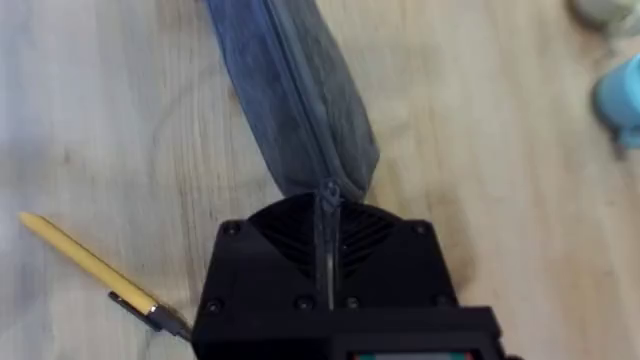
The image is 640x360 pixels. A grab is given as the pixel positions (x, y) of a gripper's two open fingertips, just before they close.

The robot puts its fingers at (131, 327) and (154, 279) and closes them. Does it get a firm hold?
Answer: Yes

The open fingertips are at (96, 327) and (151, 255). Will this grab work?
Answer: Yes

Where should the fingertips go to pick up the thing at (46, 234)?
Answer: [[101, 320], [141, 257]]

